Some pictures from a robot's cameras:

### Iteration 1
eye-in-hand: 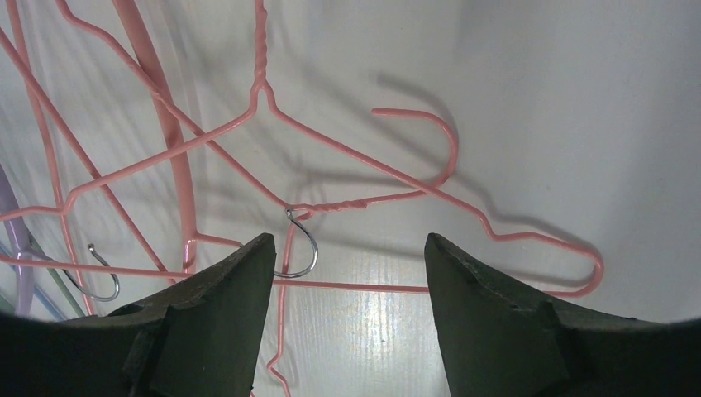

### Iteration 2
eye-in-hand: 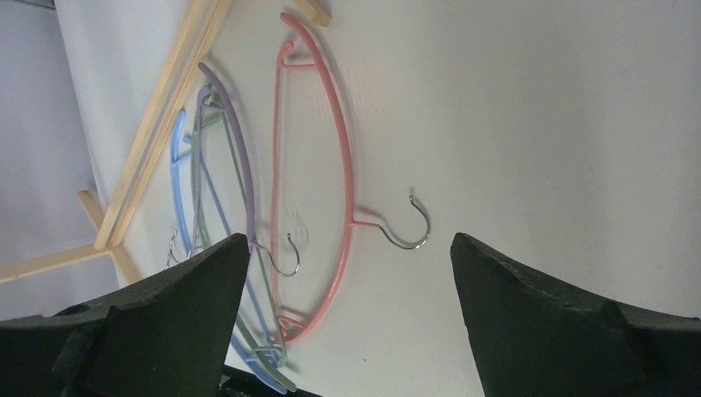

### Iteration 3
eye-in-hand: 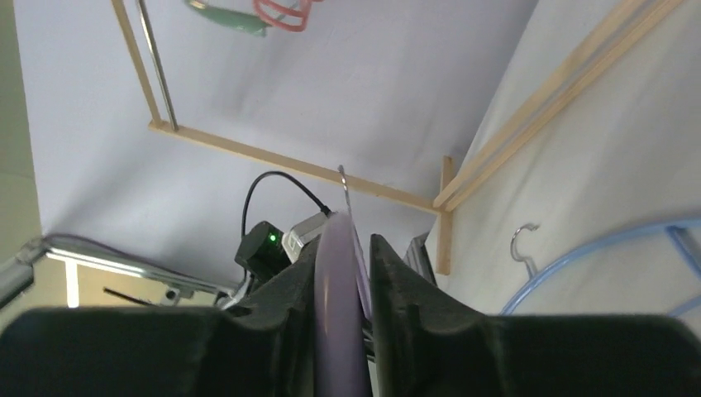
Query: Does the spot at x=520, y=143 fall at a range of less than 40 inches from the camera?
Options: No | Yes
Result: Yes
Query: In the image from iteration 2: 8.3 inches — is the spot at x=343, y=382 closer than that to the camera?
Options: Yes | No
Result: No
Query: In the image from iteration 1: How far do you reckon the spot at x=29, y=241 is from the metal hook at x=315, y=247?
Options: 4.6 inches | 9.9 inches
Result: 9.9 inches
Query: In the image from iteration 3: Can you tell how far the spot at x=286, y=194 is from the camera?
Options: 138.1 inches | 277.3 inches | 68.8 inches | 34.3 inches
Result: 34.3 inches
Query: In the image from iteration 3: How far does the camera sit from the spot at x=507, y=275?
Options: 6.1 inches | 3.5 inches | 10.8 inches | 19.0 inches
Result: 19.0 inches
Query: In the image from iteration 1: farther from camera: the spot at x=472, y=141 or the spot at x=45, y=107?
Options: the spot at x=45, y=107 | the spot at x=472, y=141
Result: the spot at x=45, y=107
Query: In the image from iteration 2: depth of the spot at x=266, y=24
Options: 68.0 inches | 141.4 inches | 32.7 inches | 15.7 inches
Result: 15.7 inches
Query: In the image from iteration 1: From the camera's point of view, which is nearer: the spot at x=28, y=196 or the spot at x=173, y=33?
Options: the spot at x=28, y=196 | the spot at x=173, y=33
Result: the spot at x=173, y=33
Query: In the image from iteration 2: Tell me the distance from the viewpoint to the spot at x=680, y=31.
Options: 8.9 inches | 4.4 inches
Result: 8.9 inches
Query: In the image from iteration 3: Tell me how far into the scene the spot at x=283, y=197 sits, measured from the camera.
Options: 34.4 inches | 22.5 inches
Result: 34.4 inches
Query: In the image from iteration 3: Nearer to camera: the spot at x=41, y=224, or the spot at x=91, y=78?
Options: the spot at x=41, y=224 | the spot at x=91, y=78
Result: the spot at x=91, y=78
